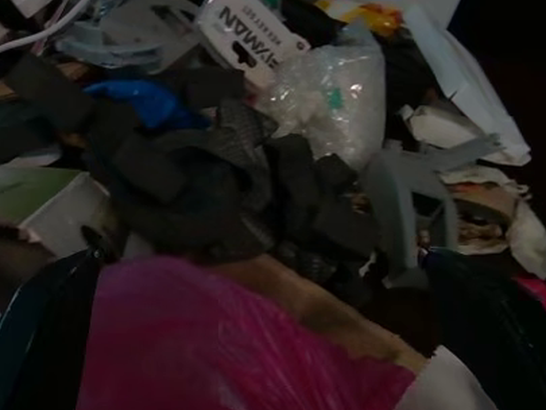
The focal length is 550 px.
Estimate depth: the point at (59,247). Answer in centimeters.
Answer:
Approx. 20.4 cm
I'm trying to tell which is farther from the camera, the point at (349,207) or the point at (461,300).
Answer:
The point at (349,207)
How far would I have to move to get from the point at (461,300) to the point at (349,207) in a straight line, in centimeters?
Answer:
Approx. 19.8 cm
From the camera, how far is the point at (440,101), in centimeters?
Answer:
Approx. 51.7 cm
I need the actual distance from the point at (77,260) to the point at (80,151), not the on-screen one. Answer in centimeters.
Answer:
Approx. 23.5 cm
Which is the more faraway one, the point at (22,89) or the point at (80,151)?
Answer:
The point at (80,151)
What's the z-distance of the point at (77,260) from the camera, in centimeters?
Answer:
Approx. 9.7 cm
